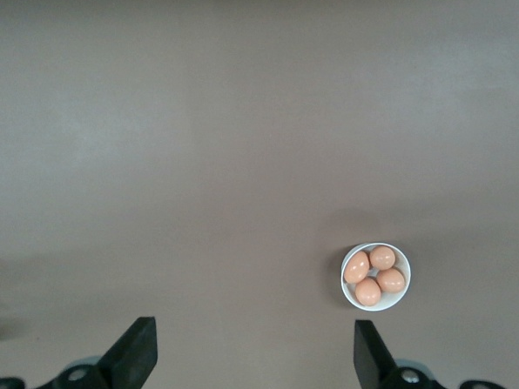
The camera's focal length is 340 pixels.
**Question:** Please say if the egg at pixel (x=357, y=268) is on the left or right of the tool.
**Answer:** right

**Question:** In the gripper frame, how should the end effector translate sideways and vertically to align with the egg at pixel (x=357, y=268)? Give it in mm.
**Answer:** right by 141 mm, then down by 92 mm

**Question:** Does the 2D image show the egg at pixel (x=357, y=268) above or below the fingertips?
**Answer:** above

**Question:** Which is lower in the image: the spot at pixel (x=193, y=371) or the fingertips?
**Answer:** the spot at pixel (x=193, y=371)

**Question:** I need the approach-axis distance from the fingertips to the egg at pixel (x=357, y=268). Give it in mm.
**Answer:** 383 mm

